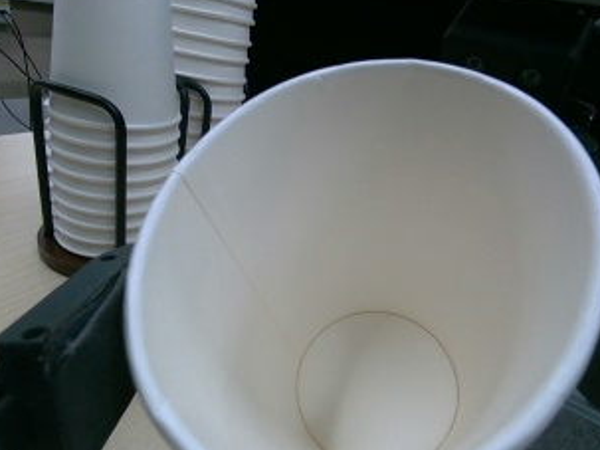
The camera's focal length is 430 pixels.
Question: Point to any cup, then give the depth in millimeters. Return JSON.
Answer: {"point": [371, 266], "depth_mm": 115}

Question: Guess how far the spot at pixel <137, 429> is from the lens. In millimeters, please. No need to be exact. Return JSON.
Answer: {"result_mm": 214}

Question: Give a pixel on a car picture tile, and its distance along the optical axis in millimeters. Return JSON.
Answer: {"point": null, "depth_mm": null}

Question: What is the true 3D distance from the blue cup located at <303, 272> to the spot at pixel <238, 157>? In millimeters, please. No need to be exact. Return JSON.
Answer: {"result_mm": null}

